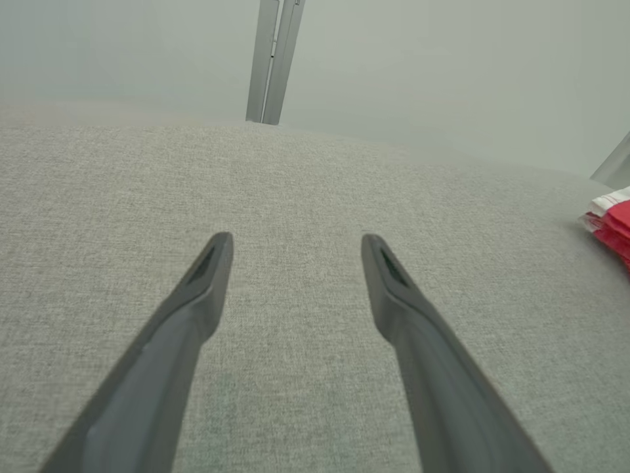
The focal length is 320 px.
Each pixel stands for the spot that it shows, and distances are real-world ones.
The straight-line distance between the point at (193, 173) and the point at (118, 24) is forty-eight centimetres.
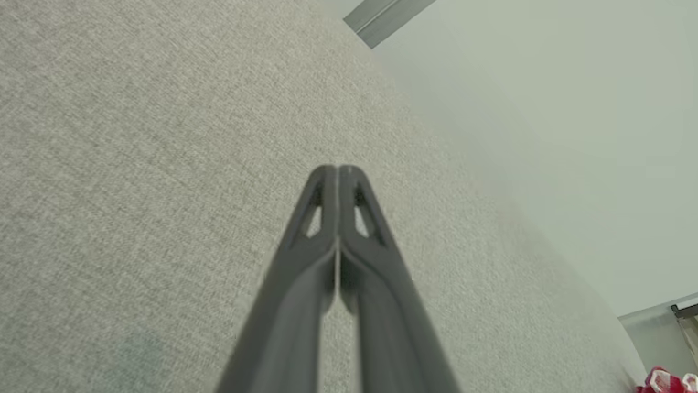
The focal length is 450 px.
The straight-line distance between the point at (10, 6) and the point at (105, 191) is eight centimetres.
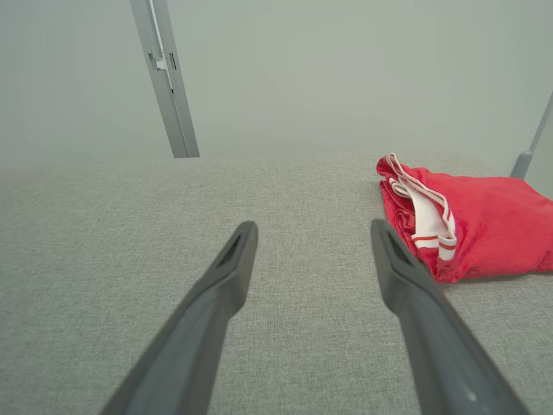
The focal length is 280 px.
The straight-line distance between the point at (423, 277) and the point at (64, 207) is forty-one centimetres.
